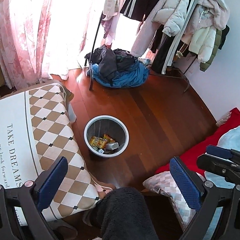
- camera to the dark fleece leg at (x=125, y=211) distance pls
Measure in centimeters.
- I'd estimate 30.7 centimeters.
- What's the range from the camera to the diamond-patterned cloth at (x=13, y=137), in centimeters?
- Somewhere near 36.8 centimeters.
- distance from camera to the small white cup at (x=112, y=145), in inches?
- 30.2 inches or so.
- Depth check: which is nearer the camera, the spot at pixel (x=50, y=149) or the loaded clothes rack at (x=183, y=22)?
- The spot at pixel (x=50, y=149), by the look of it.
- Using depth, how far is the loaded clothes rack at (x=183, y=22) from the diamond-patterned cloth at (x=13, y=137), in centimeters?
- I'd say 122.0 centimeters.
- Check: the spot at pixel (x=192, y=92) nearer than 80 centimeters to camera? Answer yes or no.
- no
